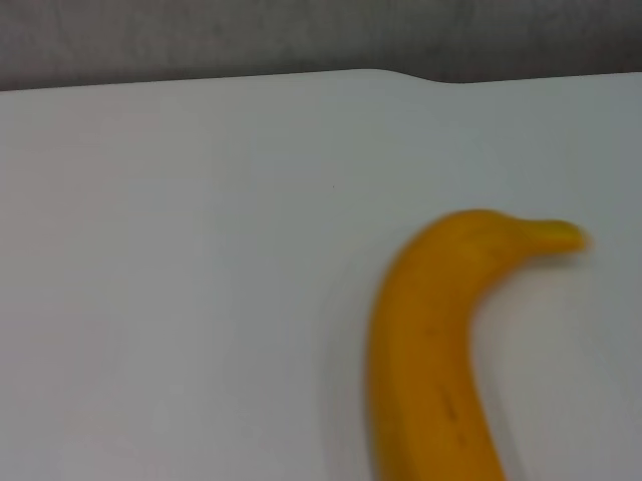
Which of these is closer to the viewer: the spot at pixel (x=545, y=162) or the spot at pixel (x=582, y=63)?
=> The spot at pixel (x=545, y=162), it seems.
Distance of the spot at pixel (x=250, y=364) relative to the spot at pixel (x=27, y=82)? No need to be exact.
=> Approximately 25 cm.
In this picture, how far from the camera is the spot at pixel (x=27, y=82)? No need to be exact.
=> About 38 cm.
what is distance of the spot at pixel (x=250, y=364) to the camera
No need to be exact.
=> The depth is 25 cm.
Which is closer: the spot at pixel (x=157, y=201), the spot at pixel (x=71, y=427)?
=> Should be the spot at pixel (x=71, y=427).
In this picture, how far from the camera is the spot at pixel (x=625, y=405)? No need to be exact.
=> Maybe 24 cm.
